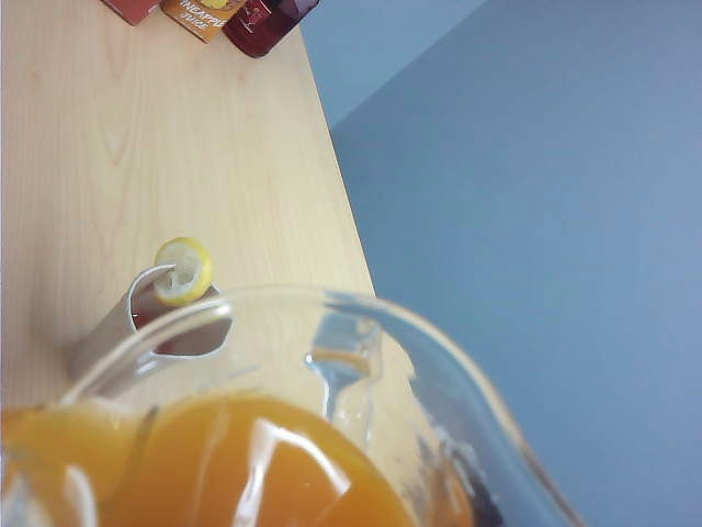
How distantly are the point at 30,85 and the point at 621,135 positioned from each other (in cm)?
172.8

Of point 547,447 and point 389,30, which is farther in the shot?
point 389,30

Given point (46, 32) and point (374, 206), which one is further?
point (374, 206)

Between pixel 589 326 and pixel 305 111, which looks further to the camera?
pixel 589 326

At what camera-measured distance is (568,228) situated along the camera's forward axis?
1694 mm

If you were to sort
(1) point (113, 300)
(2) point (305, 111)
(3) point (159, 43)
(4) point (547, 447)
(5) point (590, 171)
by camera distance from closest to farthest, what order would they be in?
(1) point (113, 300) < (3) point (159, 43) < (2) point (305, 111) < (4) point (547, 447) < (5) point (590, 171)

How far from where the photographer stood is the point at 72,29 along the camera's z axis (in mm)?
499

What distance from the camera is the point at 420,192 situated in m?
2.189

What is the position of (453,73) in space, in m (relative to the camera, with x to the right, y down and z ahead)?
(0.435, -0.854, 2.265)

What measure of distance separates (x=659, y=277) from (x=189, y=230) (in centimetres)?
143.4

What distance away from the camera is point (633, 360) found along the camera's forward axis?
4.719ft

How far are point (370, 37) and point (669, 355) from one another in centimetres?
175.6

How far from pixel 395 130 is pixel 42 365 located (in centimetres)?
223.8

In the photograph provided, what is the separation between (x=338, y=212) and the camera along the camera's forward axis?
0.761 metres

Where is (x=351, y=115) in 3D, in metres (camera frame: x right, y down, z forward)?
(-0.031, -0.778, 2.658)

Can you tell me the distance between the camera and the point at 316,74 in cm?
239.7

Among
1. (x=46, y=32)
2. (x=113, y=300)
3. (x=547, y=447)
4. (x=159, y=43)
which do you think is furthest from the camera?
(x=547, y=447)

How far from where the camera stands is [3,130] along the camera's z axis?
38.5cm

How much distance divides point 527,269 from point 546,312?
0.172m

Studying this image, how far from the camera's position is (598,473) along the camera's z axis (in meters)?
1.411

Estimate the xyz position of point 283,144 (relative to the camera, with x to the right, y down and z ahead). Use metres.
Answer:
(-0.107, -0.171, 0.725)

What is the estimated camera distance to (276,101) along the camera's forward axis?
2.543ft

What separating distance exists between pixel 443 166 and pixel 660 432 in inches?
49.75
